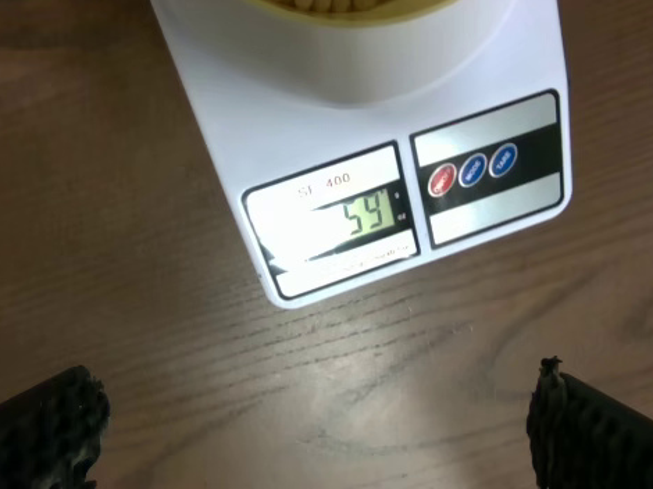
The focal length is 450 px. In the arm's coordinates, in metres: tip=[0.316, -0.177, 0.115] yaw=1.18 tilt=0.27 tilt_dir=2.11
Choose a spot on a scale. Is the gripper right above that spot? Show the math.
Scale: at (371, 188)
Spot straight below the gripper: (279, 259)
Gap right in the picture ≈ 0.039 m
Gap up in the picture ≈ 0.030 m
Picture right, in the arm's axes = (cos(yaw), sin(yaw)) = (cos(1.18), sin(1.18)) = (0.381, 0.925)
Picture up, in the arm's axes = (-sin(yaw), cos(yaw)) = (-0.925, 0.381)
Move = gap right × picture right + gap up × picture up = 0.039 × (0.381, 0.925) + 0.030 × (-0.925, 0.381) = (-0.013, 0.048) m
Goal = tip + move = (0.316, -0.177) + (-0.013, 0.048) = (0.303, -0.129) m
Distance to move = √((-0.013)² + 0.048²) = 0.050 m
Lined up (within 0.02 m)? 0.050 ≥ 0.02, so no
